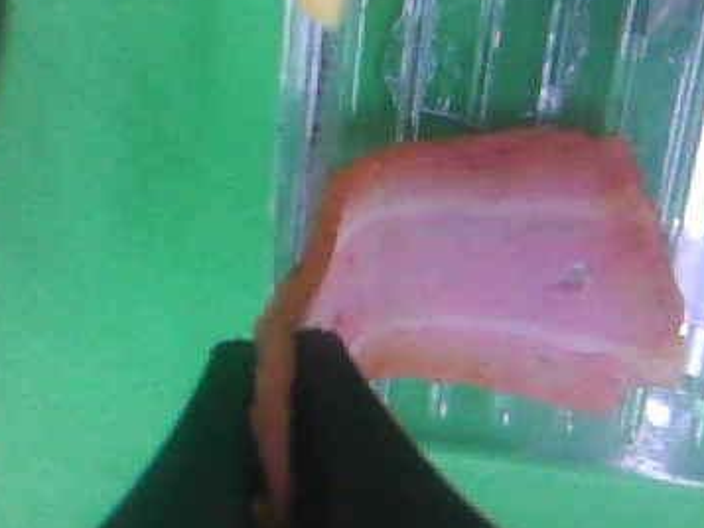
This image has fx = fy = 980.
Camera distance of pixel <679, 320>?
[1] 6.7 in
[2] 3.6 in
1
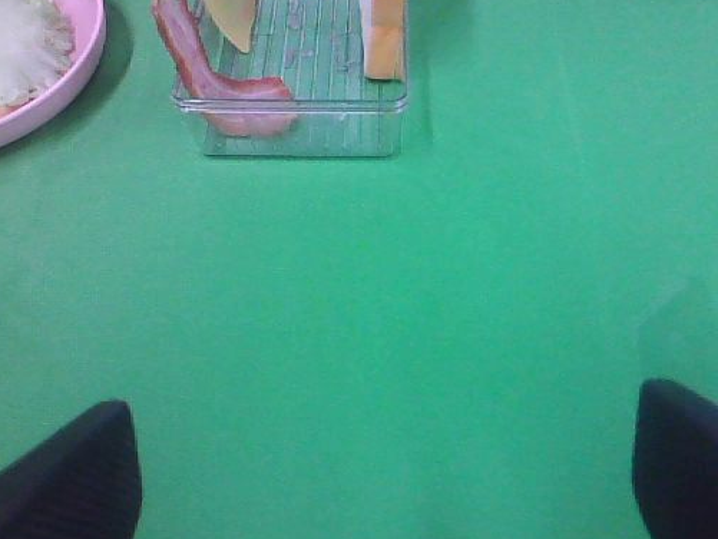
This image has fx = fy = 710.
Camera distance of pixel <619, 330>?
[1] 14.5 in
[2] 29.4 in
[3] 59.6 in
1
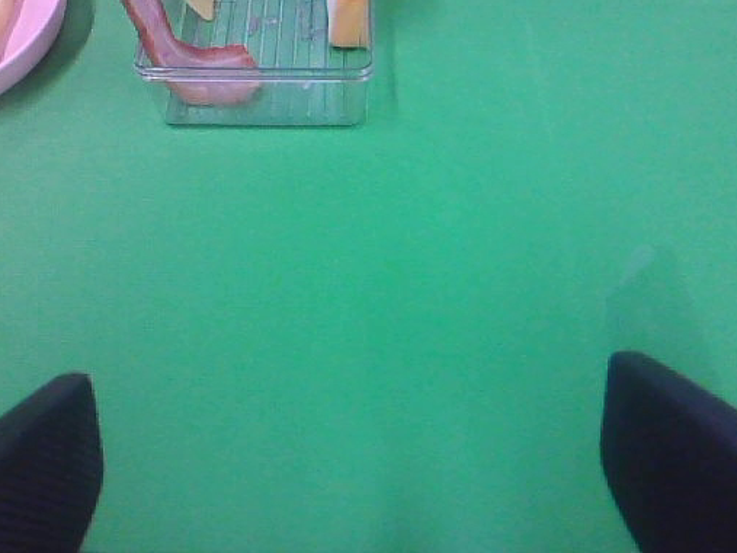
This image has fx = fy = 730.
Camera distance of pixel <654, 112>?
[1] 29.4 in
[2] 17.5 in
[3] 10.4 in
2
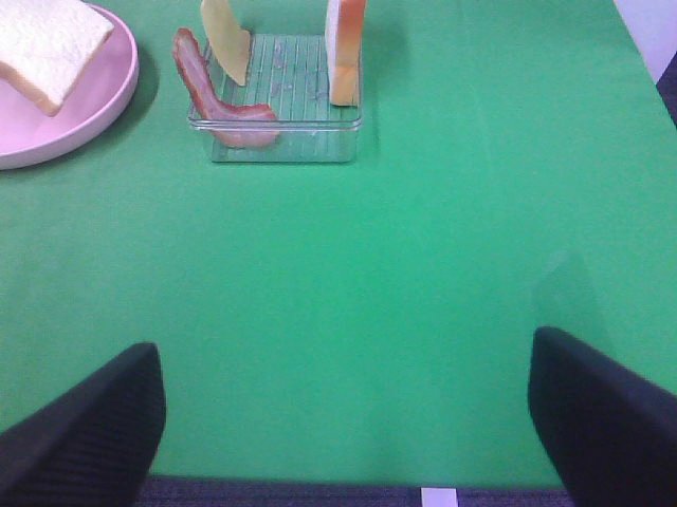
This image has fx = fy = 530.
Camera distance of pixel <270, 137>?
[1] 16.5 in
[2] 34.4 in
1
